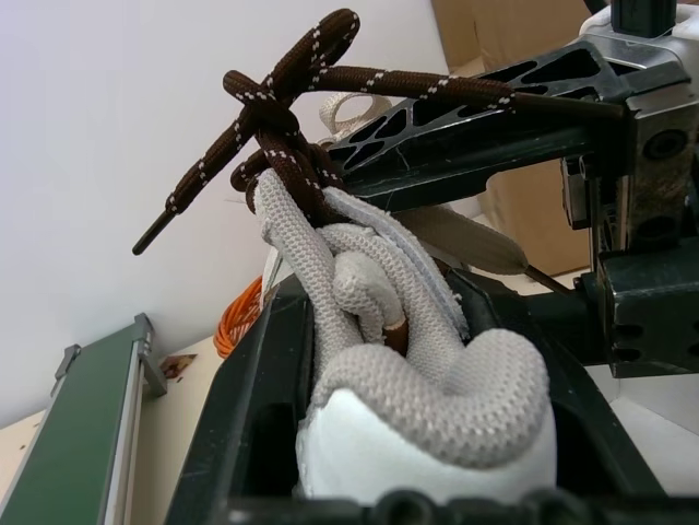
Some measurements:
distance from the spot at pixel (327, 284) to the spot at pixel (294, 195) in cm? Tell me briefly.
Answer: Approximately 2.4 cm.
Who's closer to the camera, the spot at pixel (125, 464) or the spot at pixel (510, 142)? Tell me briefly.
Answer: The spot at pixel (510, 142) is nearer.
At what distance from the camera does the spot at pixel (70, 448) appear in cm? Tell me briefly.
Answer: Its depth is about 35.9 cm.
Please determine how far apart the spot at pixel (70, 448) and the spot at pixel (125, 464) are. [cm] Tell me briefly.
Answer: approx 7.5 cm
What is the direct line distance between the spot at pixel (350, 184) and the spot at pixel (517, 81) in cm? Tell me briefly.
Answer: ~4.2 cm
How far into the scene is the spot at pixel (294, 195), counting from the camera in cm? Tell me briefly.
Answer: It's about 8.7 cm away.
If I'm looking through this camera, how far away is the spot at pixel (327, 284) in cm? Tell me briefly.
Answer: It's 7.3 cm away.
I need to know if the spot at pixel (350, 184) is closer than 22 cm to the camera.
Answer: Yes.
